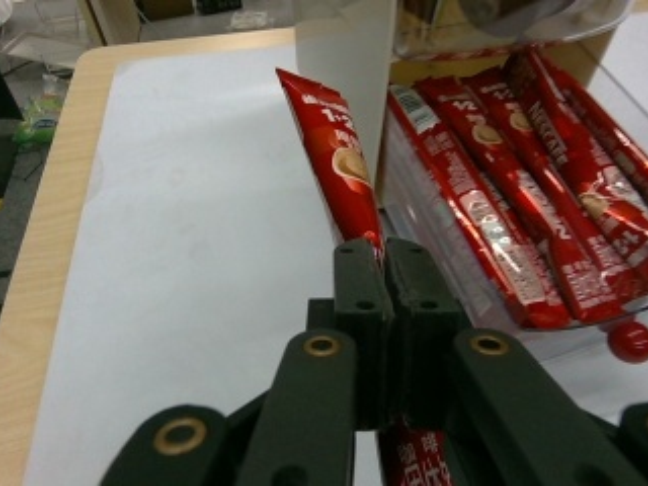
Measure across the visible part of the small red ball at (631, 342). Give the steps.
True span ~ 1.7 cm
Edge pixels: (631, 318), (631, 361)
Apparent span = 361 - 318 = 43 px
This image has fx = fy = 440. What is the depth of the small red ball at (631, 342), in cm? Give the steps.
Depth = focal length * true span / apparent span = 440 * 1.7 / 43 = 17.4 cm
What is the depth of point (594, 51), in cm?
22.6
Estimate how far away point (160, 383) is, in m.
0.20
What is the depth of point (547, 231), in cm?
18.9
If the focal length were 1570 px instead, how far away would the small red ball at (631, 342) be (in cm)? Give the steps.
Depth = focal length * true span / apparent span = 1570 * 1.7 / 43 = 62.1 cm
